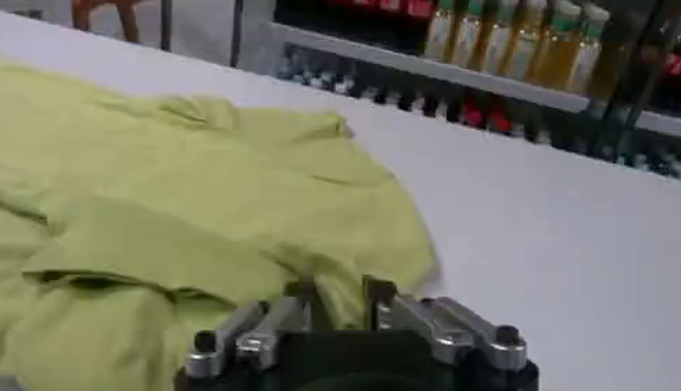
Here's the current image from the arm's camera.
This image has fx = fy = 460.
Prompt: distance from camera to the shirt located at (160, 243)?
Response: 0.241 metres

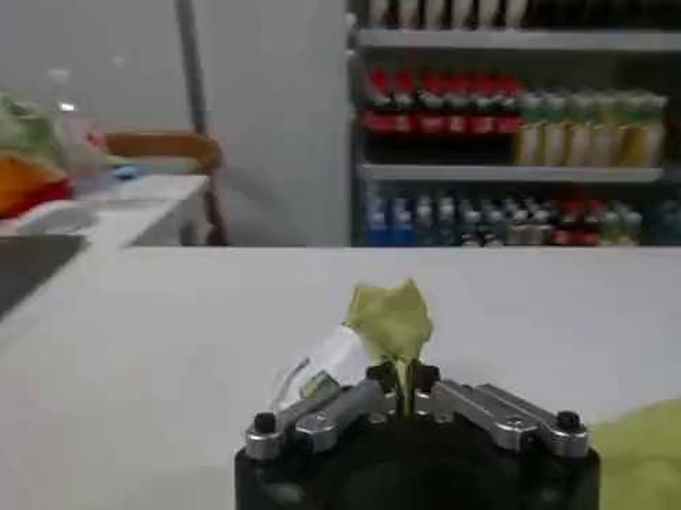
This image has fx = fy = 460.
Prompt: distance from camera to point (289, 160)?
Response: 1.920 metres

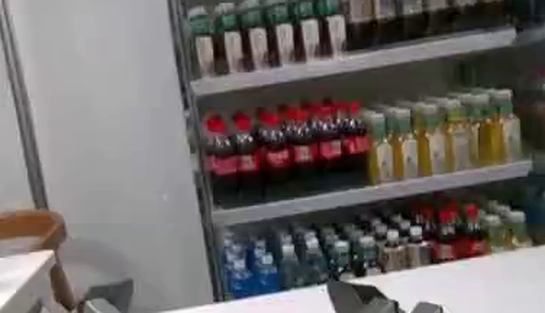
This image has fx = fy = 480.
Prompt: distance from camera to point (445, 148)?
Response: 1.392 metres

